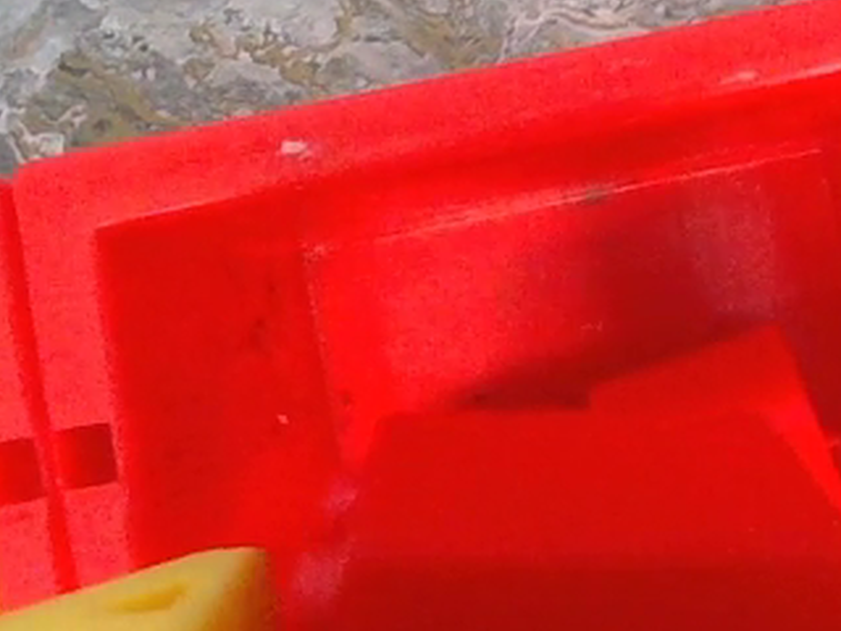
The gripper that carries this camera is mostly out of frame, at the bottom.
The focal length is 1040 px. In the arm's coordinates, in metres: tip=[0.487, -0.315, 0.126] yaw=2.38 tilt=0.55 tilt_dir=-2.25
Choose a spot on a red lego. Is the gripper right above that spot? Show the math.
Red lego: pixel (584, 598)
Going straight down, the gripper lands at: (544, 605)
Offset right in the picture: about 0.004 m
Offset up in the picture: about 0.004 m
Picture right, in the arm's axes = (cos(yaw), sin(yaw)) = (cos(2.38), sin(2.38)) = (-0.724, 0.690)
Picture up, in the arm's axes = (-sin(yaw), cos(yaw)) = (-0.690, -0.724)
Move = offset right * picture right + offset up * picture up = 0.004 * (-0.724, 0.690) + 0.004 * (-0.690, -0.724) = (-0.006, 0.000) m
Goal = tip + move = (0.487, -0.315) + (-0.006, 0.000) = (0.481, -0.315) m
Length of the move = sqrt((-0.006)^2 + 0.000^2) = 0.006 m
Lined up (within 0.02 m)? 0.006 < 0.02, so yes
